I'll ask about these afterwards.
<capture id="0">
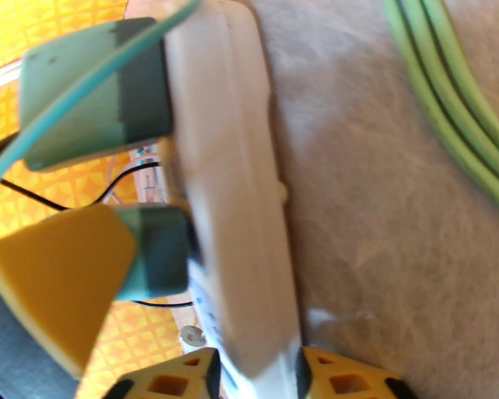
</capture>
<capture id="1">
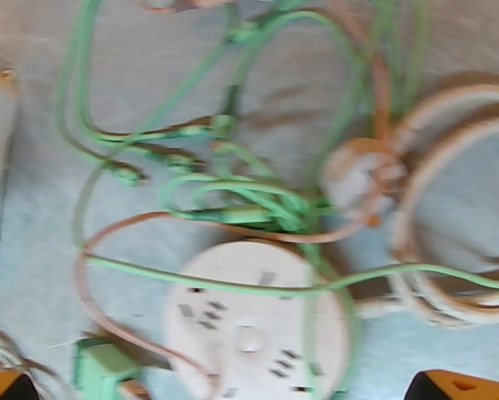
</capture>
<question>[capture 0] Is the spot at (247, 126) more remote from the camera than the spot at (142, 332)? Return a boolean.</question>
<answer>False</answer>
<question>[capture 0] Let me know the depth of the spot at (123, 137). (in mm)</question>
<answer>61 mm</answer>
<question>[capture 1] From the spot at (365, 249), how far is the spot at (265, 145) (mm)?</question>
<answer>79 mm</answer>
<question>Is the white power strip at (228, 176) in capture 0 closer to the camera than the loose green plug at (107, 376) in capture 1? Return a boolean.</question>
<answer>True</answer>
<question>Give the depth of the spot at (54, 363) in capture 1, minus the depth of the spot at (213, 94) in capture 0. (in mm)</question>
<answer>246 mm</answer>
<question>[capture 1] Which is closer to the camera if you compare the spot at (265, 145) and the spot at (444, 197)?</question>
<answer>The spot at (444, 197)</answer>
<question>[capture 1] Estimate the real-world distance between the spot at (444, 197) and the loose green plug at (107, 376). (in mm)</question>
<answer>219 mm</answer>
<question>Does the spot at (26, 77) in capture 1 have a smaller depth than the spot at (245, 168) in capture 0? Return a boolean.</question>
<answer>False</answer>
